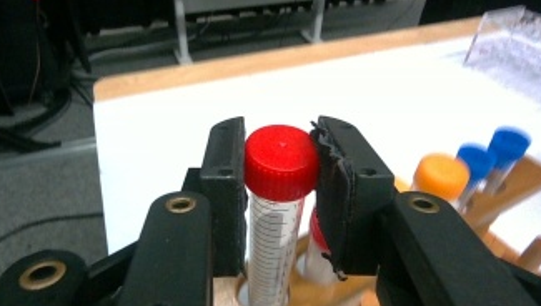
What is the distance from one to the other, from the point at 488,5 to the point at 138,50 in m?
1.618

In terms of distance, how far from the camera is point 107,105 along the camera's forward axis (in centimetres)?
40.9

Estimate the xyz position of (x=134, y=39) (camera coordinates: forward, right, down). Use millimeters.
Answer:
(1986, -780, -651)

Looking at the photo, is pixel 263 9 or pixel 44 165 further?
pixel 263 9

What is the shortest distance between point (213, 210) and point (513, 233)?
30.9 centimetres

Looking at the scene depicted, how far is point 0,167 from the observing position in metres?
1.213

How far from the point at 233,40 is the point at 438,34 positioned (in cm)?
152.3

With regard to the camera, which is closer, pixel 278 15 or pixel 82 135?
pixel 82 135

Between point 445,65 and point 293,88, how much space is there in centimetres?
23.6

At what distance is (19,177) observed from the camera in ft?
3.872

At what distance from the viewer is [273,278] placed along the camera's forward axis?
0.122 m

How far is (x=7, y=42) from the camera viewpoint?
1160 millimetres

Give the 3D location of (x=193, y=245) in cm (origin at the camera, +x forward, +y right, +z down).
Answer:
(6.0, -1.3, 1.5)

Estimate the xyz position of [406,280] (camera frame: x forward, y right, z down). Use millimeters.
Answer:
(72, 26, 24)

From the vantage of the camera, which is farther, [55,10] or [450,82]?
[55,10]

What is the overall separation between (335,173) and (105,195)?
275 millimetres

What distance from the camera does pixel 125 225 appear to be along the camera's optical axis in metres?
0.284

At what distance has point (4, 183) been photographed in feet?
3.776

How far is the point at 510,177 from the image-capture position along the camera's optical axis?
22.5cm

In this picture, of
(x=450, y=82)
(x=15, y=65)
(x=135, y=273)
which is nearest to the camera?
(x=135, y=273)

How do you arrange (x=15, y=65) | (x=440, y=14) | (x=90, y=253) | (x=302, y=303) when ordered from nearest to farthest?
(x=302, y=303), (x=90, y=253), (x=15, y=65), (x=440, y=14)

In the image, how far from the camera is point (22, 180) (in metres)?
1.168

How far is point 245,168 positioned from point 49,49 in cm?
148.9
